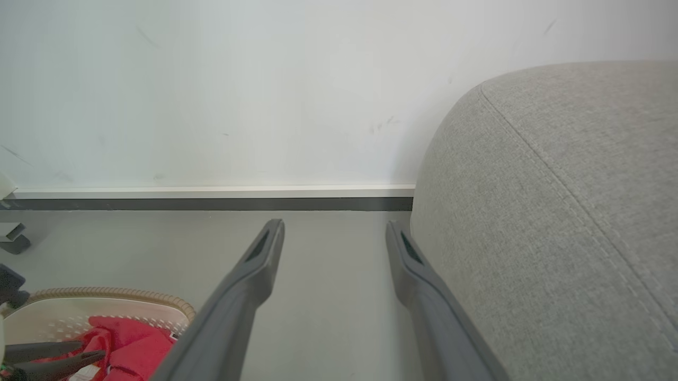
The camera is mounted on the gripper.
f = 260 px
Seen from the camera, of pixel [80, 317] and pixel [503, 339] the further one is pixel [80, 317].
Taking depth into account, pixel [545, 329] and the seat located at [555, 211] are seven centimetres apart.
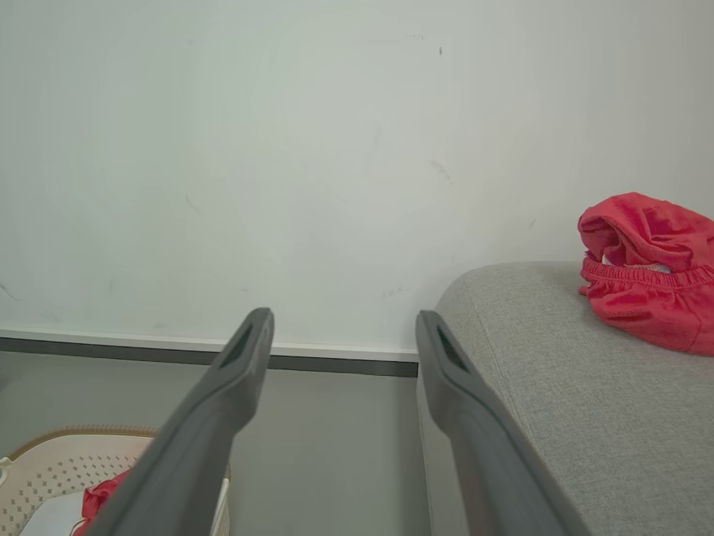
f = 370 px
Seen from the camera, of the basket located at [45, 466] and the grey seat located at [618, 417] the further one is the basket.
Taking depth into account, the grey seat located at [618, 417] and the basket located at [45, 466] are sixty-seven centimetres apart.
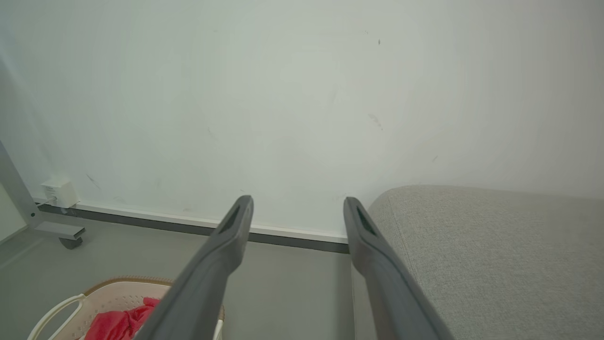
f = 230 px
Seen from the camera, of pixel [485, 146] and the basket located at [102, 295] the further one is pixel [485, 146].
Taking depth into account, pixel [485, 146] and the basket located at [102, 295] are ninety-two centimetres apart.
